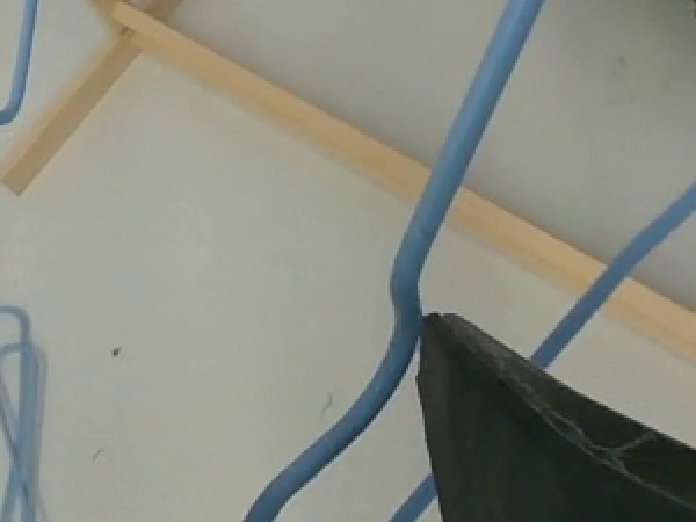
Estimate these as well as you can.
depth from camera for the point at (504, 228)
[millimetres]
533
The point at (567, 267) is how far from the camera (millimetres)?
523
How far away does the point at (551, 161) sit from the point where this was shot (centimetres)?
57
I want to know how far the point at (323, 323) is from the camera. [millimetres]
570
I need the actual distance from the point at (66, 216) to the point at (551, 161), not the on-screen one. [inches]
12
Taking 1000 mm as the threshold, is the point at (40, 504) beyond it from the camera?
No.
